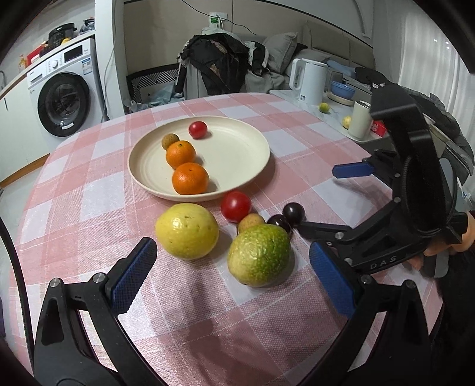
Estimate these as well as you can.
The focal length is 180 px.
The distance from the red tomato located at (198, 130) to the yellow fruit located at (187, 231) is 19.9 centimeters.
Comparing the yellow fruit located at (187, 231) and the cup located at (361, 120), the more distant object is the cup.
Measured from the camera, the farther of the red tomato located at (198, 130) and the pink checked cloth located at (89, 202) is the red tomato.
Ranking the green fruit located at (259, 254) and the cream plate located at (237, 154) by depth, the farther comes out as the cream plate.
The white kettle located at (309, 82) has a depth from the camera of 69.3 centimeters.
